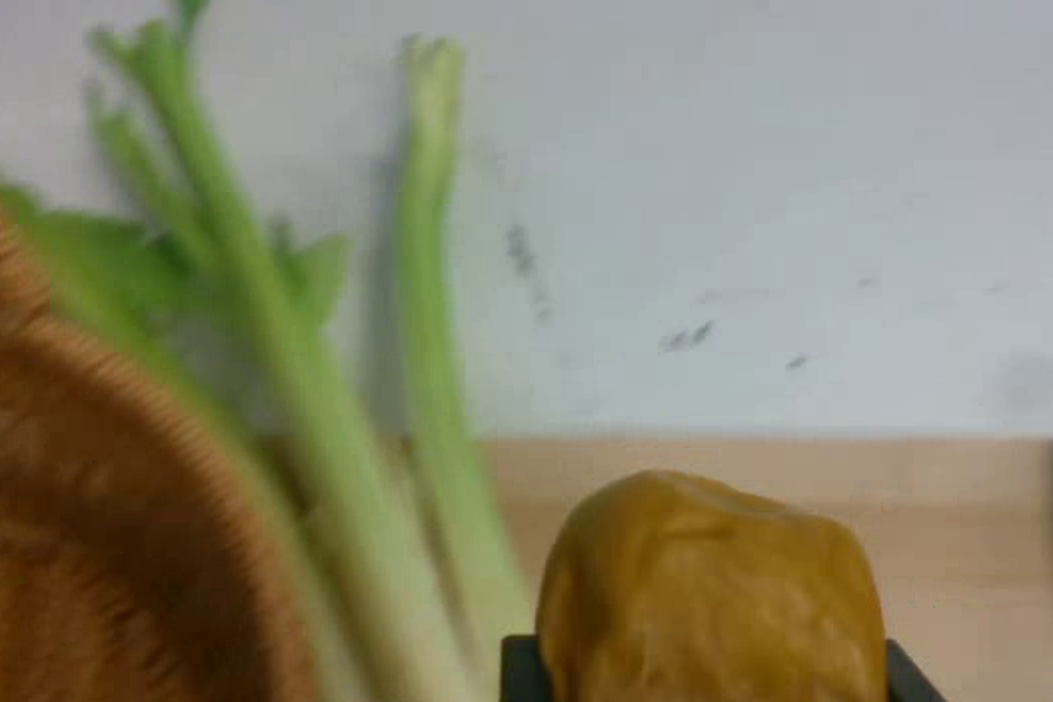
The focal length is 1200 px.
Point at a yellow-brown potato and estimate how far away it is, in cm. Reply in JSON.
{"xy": [716, 671], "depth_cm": 14.8}
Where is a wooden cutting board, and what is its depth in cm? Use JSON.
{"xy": [978, 523], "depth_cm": 33.1}
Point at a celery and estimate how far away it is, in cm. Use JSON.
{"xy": [338, 481], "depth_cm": 31.3}
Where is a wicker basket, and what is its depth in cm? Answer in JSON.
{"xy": [76, 659], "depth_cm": 33.1}
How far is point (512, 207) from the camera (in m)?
0.400
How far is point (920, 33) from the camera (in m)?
0.413
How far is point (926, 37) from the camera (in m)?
0.412
